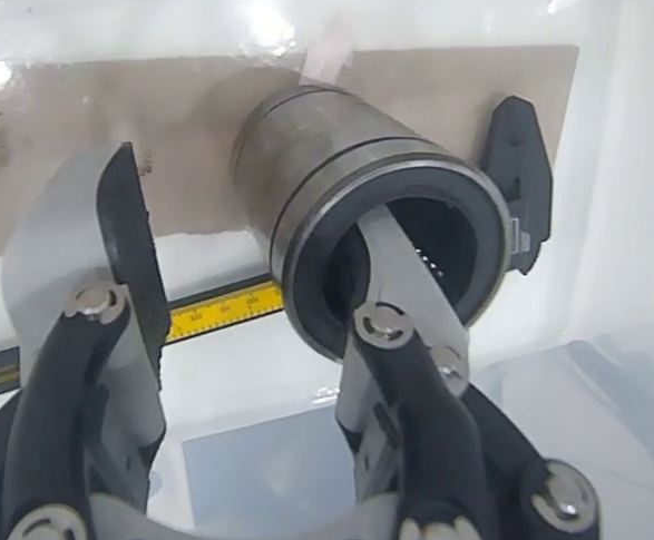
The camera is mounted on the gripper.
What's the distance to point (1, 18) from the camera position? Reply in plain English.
Looking through the camera, point (1, 18) is about 12.4 cm away.
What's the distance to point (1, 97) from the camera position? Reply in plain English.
Looking through the camera, point (1, 97) is about 13.4 cm away.
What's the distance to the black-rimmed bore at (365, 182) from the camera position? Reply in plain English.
Looking through the camera, the black-rimmed bore at (365, 182) is about 11.5 cm away.
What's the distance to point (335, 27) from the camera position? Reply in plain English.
Looking through the camera, point (335, 27) is about 15.6 cm away.
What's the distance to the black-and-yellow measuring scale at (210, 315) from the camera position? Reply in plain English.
Looking through the camera, the black-and-yellow measuring scale at (210, 315) is about 18.6 cm away.
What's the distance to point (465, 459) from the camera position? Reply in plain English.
Looking through the camera, point (465, 459) is about 8.0 cm away.
